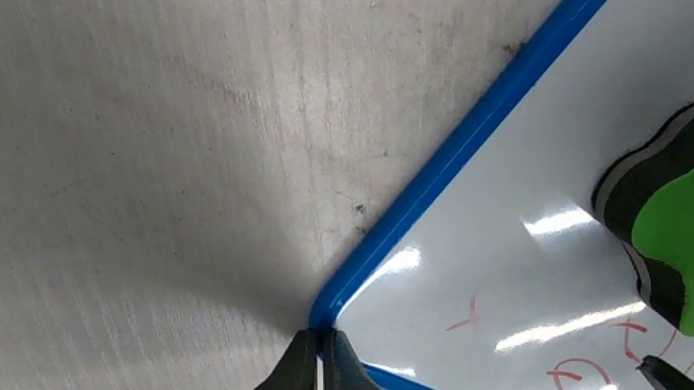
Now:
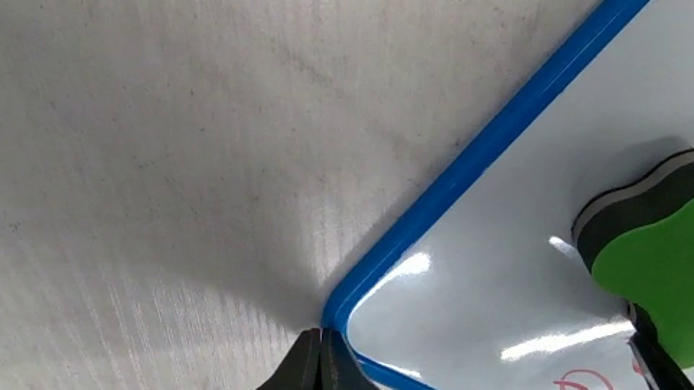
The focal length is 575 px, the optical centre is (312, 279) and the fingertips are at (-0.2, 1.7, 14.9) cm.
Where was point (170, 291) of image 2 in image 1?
[101, 317]
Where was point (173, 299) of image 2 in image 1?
[106, 325]
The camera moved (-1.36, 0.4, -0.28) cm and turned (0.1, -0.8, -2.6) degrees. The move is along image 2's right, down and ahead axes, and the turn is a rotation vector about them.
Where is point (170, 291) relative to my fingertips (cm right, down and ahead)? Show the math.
Same point in image 1: (101, 317)
Lens distortion: small
Without the rotation = (101, 317) rotated by (-0.1, 0.8, 2.6) degrees = (109, 308)
Disparity in x = 109 − 170 = -61 px
Pixels from centre = 109 − 312 = -203 px
Depth = (focal length × move right − pixels from centre × move ahead) / disparity = (575 × (-1.36) − (-203) × (-0.28)) / (-61) = (-782 − 56.84) / (-61) = -838.84 / (-61) = 13.8 cm
Right of the camera = (x − centre x) × depth / focal length = (170 − 312) × 13.8 / 575 = -3.4 cm
Down from the camera = (y − centre y) × depth / focal length = (291 − 279) × 13.8 / 575 = 0.3 cm
Offset = (right, down, depth) − fingertips = (-3.4, 0.3, 13.8) − (-0.2, 1.7, 14.9) = (-3.2, -1.4, -1.1) cm
Would closing now pinch that exact spot? no
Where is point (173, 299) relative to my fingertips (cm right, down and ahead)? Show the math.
Same point in image 1: (106, 325)
Lens distortion: small
Without the rotation = (106, 325) rotated by (-0.1, 0.8, 2.6) degrees = (113, 317)
Disparity in x = 113 − 173 = -60 px
Pixels from centre = 113 − 312 = -199 px
Depth = (focal length × move right − pixels from centre × move ahead) / disparity = (575 × (-1.36) − (-199) × (-0.28)) / (-60) = (-782 − 55.72) / (-60) = -837.72 / (-60) = 14.0 cm
Right of the camera = (x − centre x) × depth / focal length = (173 − 312) × 14.0 / 575 = -3.4 cm
Down from the camera = (y − centre y) × depth / focal length = (299 − 279) × 14.0 / 575 = 0.5 cm
Offset = (right, down, depth) − fingertips = (-3.4, 0.5, 14.0) − (-0.2, 1.7, 14.9) = (-3.2, -1.2, -0.9) cm
Would closing now pinch that exact spot? maybe
